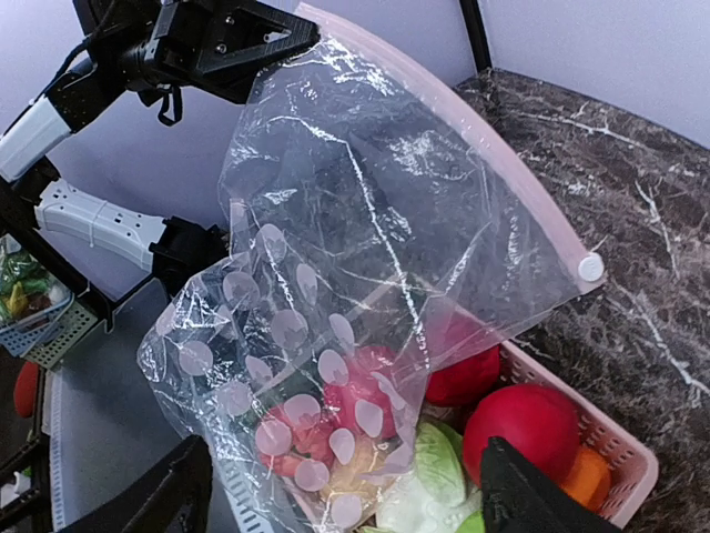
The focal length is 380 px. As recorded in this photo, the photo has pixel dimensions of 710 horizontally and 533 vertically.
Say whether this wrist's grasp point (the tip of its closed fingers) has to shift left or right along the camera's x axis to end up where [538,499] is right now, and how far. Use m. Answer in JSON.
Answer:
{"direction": "right", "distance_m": 0.039}

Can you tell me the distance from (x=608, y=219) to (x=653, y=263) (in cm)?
8.7

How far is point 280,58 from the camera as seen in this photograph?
206 millimetres

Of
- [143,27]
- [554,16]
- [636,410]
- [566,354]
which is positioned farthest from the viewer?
[554,16]

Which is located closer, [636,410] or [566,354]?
[636,410]

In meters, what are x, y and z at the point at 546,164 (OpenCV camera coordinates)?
(0.300, -0.152, 0.498)

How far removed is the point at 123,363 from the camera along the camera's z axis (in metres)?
0.57

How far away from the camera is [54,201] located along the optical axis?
1.328 feet

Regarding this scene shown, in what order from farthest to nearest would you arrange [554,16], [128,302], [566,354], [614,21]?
[128,302] > [554,16] > [614,21] > [566,354]

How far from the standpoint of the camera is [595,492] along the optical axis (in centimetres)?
18.9

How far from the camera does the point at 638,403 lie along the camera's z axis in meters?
0.27

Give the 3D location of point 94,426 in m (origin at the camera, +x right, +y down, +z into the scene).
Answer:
(-0.417, 0.266, 0.502)

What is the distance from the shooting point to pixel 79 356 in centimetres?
64.2

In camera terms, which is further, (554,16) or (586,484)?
(554,16)

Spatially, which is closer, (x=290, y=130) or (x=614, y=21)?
(x=290, y=130)

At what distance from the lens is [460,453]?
9.16 inches

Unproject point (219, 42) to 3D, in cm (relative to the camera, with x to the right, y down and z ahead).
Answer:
(-8.2, -14.6, 20.8)

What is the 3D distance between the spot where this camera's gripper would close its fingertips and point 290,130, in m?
0.18

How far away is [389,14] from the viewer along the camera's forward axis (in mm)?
640

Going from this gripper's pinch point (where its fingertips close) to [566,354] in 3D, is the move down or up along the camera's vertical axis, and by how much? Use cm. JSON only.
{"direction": "down", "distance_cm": 3.5}

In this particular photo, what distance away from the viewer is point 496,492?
67mm

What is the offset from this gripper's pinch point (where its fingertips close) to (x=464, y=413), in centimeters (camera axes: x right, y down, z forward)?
(9.7, 6.6, 18.9)

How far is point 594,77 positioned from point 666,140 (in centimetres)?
19.9

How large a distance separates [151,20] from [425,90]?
23.4cm

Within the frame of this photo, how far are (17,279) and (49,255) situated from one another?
0.11 m

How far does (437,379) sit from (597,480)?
0.14 metres

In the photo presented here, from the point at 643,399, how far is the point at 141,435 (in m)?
0.62
